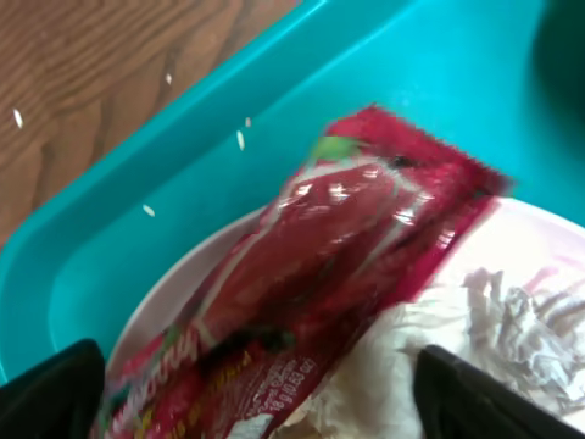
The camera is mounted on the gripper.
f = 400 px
Query: Would the gripper have to move left or right to meet the red snack wrapper?
Result: Right.
Query: In the direction the fingers point, how far is the red snack wrapper ahead of the jaws, in millimeters? No need to be exact.
Result: 10 mm.
